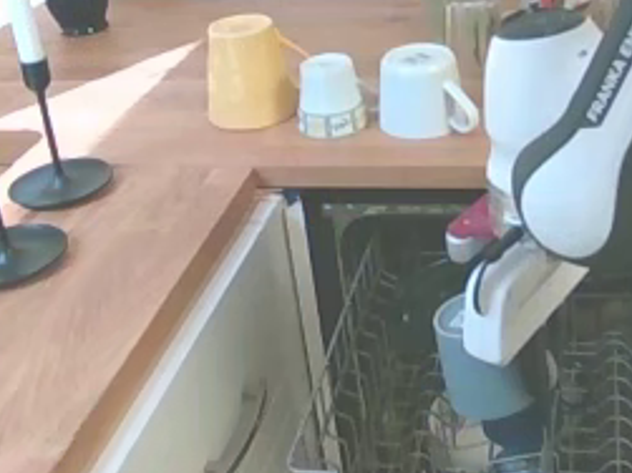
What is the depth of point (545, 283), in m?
0.811
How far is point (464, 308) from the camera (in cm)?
77.1
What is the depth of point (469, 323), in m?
0.771
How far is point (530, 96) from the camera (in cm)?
73.0
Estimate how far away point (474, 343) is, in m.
0.774
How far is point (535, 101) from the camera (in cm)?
73.0
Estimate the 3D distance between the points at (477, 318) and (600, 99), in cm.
23.4
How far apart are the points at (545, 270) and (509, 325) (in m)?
0.063
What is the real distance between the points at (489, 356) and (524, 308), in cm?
4.8
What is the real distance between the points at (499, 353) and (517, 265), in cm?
6.9
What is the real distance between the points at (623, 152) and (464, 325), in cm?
23.1
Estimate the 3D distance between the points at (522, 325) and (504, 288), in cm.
5.4
